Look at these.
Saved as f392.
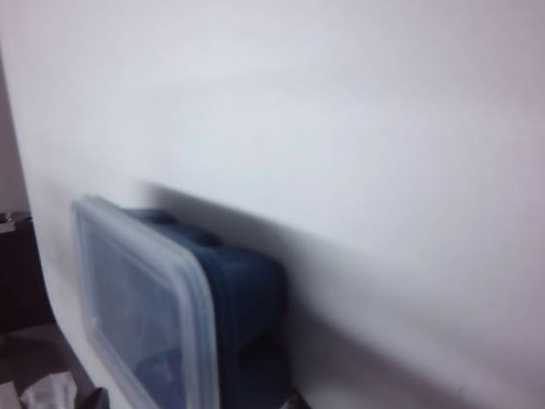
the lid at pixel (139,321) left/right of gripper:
Left
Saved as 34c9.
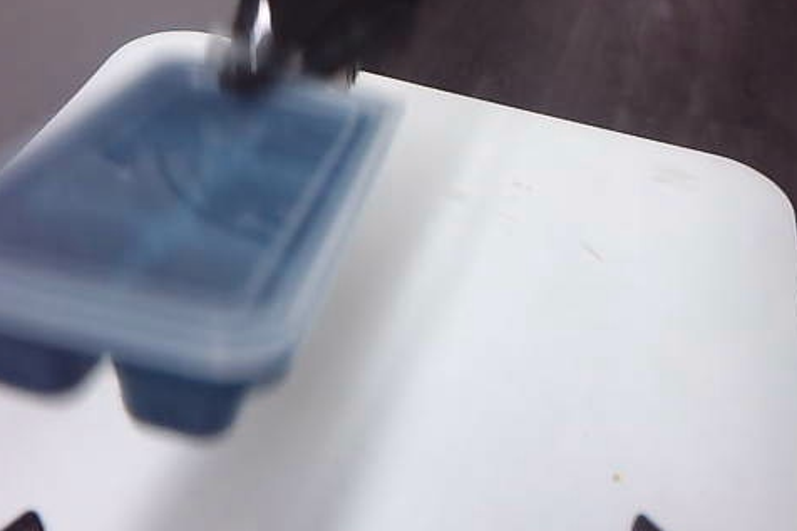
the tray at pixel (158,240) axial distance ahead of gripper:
7.8 centimetres
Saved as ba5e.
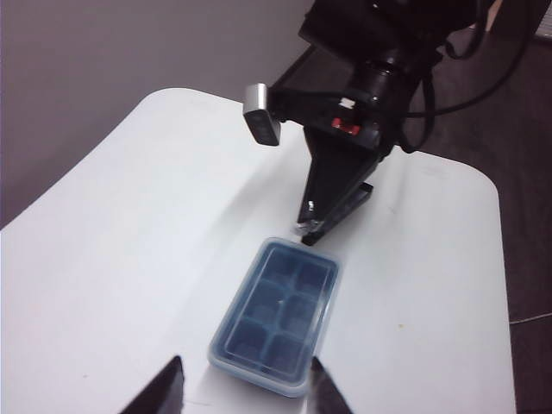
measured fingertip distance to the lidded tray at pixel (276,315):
19.3 centimetres
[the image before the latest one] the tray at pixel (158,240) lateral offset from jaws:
Left by 4.5 centimetres
